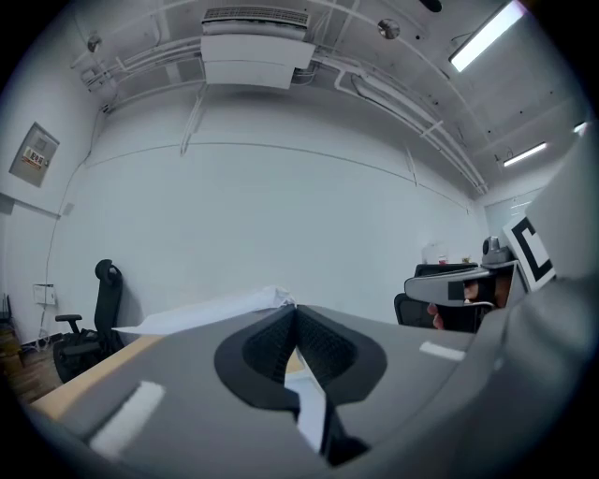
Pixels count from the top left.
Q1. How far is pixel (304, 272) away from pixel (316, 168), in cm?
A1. 86.1 centimetres

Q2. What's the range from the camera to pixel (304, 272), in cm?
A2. 96.9 centimetres

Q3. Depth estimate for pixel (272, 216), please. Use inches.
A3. 38.3 inches

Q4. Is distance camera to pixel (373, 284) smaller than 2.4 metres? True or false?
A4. True

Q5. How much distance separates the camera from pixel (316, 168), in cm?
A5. 113.0 centimetres

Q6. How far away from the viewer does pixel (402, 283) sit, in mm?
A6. 1184 millimetres

